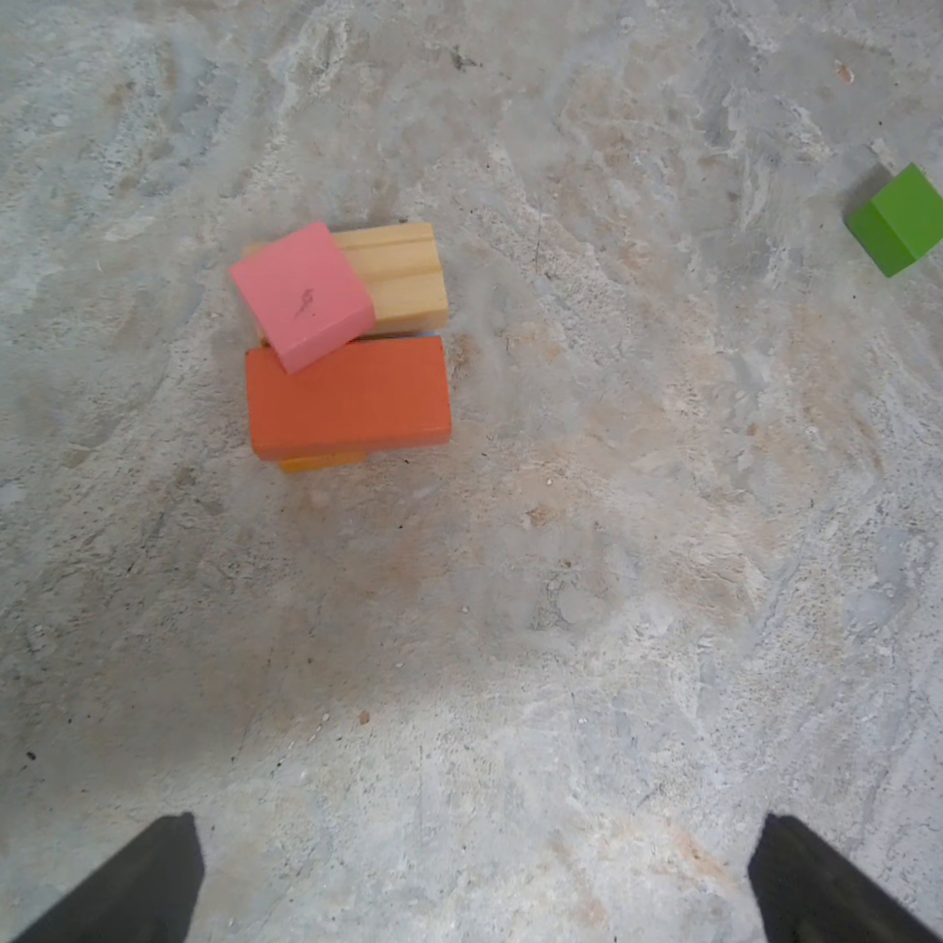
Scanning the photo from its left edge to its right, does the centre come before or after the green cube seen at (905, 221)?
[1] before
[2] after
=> 1
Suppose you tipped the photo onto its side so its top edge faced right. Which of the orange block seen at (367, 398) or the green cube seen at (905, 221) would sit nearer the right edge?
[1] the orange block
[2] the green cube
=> 2
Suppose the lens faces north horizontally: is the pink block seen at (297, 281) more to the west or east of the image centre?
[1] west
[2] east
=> 1
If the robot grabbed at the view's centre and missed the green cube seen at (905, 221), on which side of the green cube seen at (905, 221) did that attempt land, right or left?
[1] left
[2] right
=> 1
